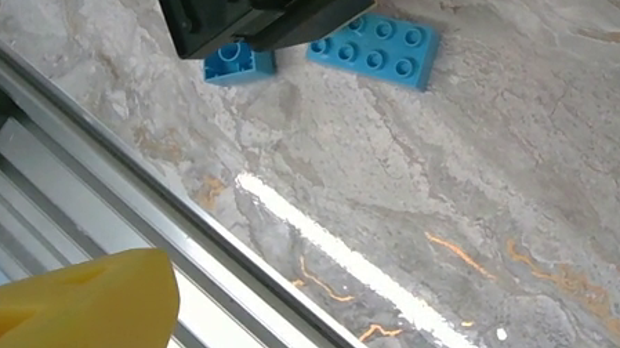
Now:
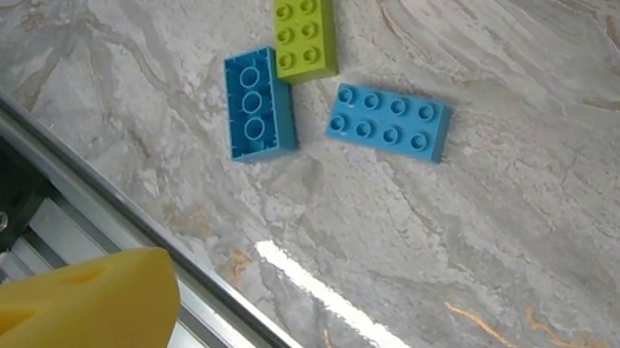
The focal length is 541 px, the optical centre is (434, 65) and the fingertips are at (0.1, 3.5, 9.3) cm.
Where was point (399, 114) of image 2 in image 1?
[384, 38]
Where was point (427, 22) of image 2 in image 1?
out of view
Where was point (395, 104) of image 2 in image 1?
[381, 27]
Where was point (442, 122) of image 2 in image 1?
[430, 48]
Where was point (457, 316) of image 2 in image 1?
[437, 246]
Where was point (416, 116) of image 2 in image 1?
[402, 41]
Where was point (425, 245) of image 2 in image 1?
[406, 174]
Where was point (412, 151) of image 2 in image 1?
[396, 77]
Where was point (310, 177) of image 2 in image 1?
[287, 102]
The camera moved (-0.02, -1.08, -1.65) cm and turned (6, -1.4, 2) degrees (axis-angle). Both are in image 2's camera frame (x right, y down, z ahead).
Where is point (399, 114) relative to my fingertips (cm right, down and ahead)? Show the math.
In image 1: (384, 38)
Lens distortion: small
Corrected for the turn = (384, 38) rotated by (-6, 1.4, -2) degrees = (397, 96)
Disparity in y = 96 - 114 = -18 px
Pixels from centre = 96 - 65 = 31 px
Depth = (focal length * move down - pixels from centre * move ahead) / disparity = (541 * (-1.08) - 31 * (-1.65)) / (-18) = (-584.28 - (-51.15)) / (-18) = -533.13 / (-18) = 29.6 cm
Right of the camera = (x - centre x) * depth / focal length = (399 - 434) * 29.6 / 541 = -1.9 cm
Down from the camera = (y - centre y) * depth / focal length = (114 - 65) * 29.6 / 541 = 2.7 cm
Offset = (right, down, depth) - fingertips = (-1.9, 2.7, 29.6) - (0.1, 3.5, 9.3) = (-2.0, -0.8, 20.3) cm
Between the fingers? no
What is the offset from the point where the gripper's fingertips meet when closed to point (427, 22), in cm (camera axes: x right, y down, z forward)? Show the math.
In image 1: out of view, so can't triangulate
Depth ≈ 32.7 cm
Right of the camera = (x - centre x) * depth / focal length = (427 - 434) * 32.7 / 541 = -0.4 cm
Down from the camera = (y - centre y) * depth / focal length = (22 - 65) * 32.7 / 541 = -2.6 cm
Offset = (right, down, depth) - fingertips = (-0.4, -2.6, 32.7) - (0.1, 3.5, 9.3) = (-0.5, -6.1, 23.4) cm
Between the fingers? no
